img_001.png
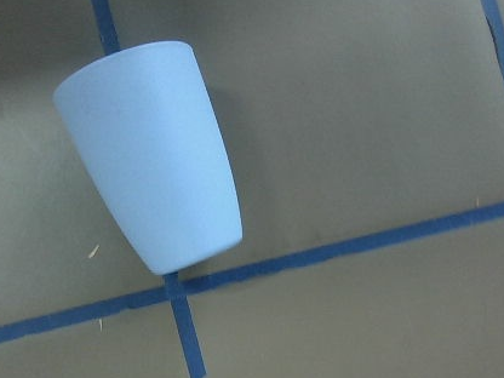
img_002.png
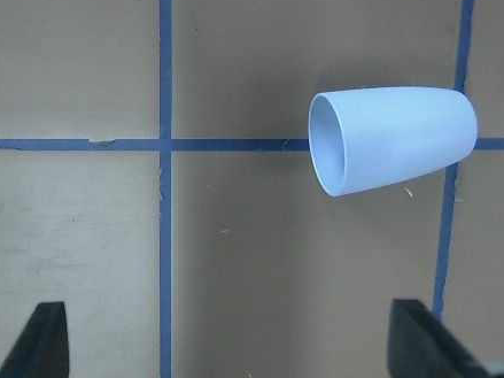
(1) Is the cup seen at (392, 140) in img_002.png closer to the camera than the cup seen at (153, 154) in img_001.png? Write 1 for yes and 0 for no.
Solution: 0
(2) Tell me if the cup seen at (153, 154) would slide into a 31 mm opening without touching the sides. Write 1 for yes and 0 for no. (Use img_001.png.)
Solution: 0
